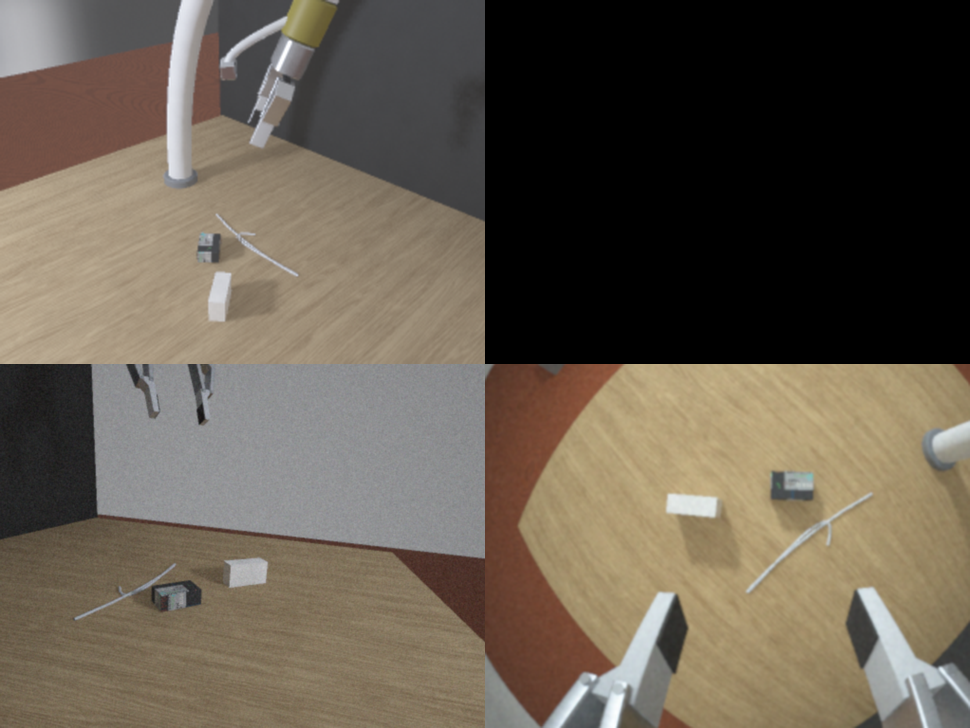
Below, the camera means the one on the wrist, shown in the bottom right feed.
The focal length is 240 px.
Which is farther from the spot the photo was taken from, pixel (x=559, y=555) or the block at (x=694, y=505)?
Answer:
pixel (x=559, y=555)
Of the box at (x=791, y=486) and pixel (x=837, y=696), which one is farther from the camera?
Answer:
pixel (x=837, y=696)
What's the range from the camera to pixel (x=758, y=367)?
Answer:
about 0.355m
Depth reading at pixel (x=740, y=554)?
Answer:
about 0.405m
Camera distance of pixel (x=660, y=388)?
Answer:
about 0.391m
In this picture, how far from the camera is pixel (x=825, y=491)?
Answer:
about 0.367m
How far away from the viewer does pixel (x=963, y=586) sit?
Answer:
about 0.333m
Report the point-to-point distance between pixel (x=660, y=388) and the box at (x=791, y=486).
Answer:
about 0.331m
